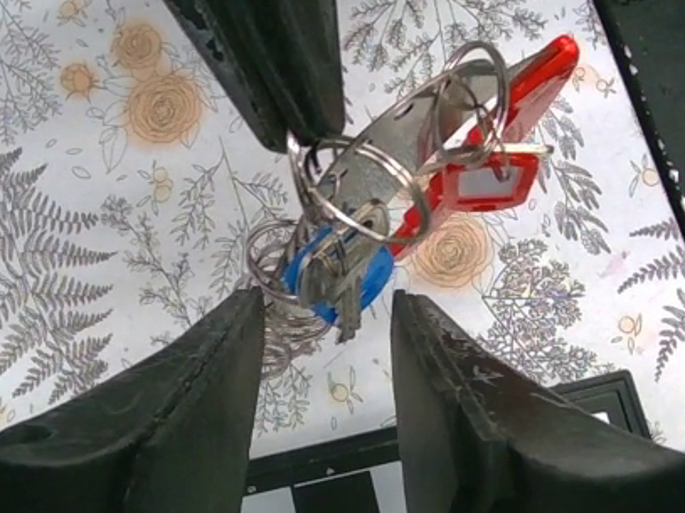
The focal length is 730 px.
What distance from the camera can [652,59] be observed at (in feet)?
1.179

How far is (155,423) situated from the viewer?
8.1cm

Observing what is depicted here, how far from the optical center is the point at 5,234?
1.294ft

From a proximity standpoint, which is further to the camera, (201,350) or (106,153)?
(106,153)

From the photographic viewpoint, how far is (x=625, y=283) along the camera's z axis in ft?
1.139

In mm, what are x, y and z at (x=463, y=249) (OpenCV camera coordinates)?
(60, -4, 360)

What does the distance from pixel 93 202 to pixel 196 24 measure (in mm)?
314

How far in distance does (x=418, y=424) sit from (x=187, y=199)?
0.979ft

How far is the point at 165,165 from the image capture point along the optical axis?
15.26 inches

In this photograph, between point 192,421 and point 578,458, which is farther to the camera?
point 192,421

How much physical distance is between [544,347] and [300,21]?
27.7 cm

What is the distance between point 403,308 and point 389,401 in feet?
0.754

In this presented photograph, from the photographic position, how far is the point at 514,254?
0.356m

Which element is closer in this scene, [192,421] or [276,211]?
[192,421]

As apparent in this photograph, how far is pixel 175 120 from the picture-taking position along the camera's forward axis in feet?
1.283

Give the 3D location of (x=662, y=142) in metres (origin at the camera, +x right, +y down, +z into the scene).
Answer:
(0.156, -0.056, 0.353)

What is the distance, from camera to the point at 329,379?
1.178 ft

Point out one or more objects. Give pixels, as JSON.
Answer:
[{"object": "blue-tagged key", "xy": [345, 285]}, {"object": "keyring", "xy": [355, 169]}]
